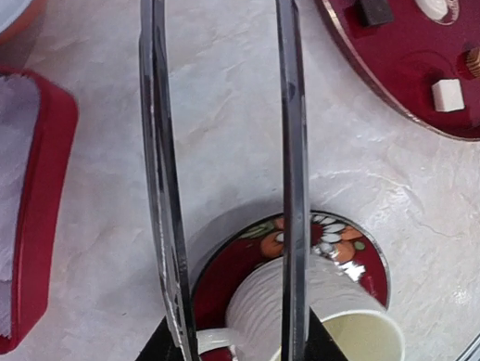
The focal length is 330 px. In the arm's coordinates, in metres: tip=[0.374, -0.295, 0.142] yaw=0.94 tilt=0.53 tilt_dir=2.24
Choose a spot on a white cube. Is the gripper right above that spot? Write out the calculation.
White cube: pixel (448, 93)
Spot straight below the gripper: (208, 232)
Gap right in the image: about 0.202 m
Gap up in the image: about 0.103 m
Image right, in the arm's axes = (cos(yaw), sin(yaw)) = (cos(0.94), sin(0.94)) = (0.590, 0.808)
Image up, in the arm's axes = (-sin(yaw), cos(yaw)) = (-0.808, 0.590)
Move = gap right * image right + gap up * image up = 0.202 * (0.590, 0.808) + 0.103 * (-0.808, 0.590) = (0.036, 0.224) m
New position = tip + move = (0.374, -0.295) + (0.036, 0.224) = (0.410, -0.071) m
Length of the move = sqrt(0.036^2 + 0.224^2) = 0.227 m
Lined up (within 0.02 m)? 0.227 >= 0.02, so no
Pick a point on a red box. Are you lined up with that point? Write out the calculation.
Red box: pixel (56, 123)
Spot straight below the gripper: (208, 232)
Gap right in the image: about -0.092 m
Gap up in the image: about 0.072 m
Image right, in the arm's axes = (cos(yaw), sin(yaw)) = (cos(0.94), sin(0.94)) = (0.590, 0.808)
Image up, in the arm's axes = (-sin(yaw), cos(yaw)) = (-0.808, 0.590)
Move = gap right * image right + gap up * image up = -0.092 * (0.590, 0.808) + 0.072 * (-0.808, 0.590) = (-0.112, -0.032) m
New position = tip + move = (0.374, -0.295) + (-0.112, -0.032) = (0.262, -0.327) m
Length of the move = sqrt((-0.112)^2 + (-0.032)^2) = 0.116 m
Lined up (within 0.02 m)? 0.116 >= 0.02, so no
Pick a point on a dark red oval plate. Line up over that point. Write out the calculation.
Dark red oval plate: pixel (404, 56)
Spot straight below the gripper: (208, 232)
Gap right in the image: about 0.169 m
Gap up in the image: about 0.137 m
Image right, in the arm's axes = (cos(yaw), sin(yaw)) = (cos(0.94), sin(0.94)) = (0.590, 0.808)
Image up, in the arm's axes = (-sin(yaw), cos(yaw)) = (-0.808, 0.590)
Move = gap right * image right + gap up * image up = 0.169 * (0.590, 0.808) + 0.137 * (-0.808, 0.590) = (-0.011, 0.217) m
New position = tip + move = (0.374, -0.295) + (-0.011, 0.217) = (0.363, -0.078) m
Length of the move = sqrt((-0.011)^2 + 0.217^2) = 0.217 m
Lined up before moving (within 0.02 m)? 0.217 >= 0.02, so no
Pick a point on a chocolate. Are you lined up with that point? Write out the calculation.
Chocolate: pixel (373, 9)
Spot straight below the gripper: (208, 232)
Gap right in the image: about 0.129 m
Gap up in the image: about 0.166 m
Image right, in the arm's axes = (cos(yaw), sin(yaw)) = (cos(0.94), sin(0.94)) = (0.590, 0.808)
Image up, in the arm's axes = (-sin(yaw), cos(yaw)) = (-0.808, 0.590)
Move = gap right * image right + gap up * image up = 0.129 * (0.590, 0.808) + 0.166 * (-0.808, 0.590) = (-0.058, 0.202) m
New position = tip + move = (0.374, -0.295) + (-0.058, 0.202) = (0.316, -0.093) m
Length of the move = sqrt((-0.058)^2 + 0.202^2) = 0.210 m
Lined up (within 0.02 m)? 0.210 >= 0.02, so no
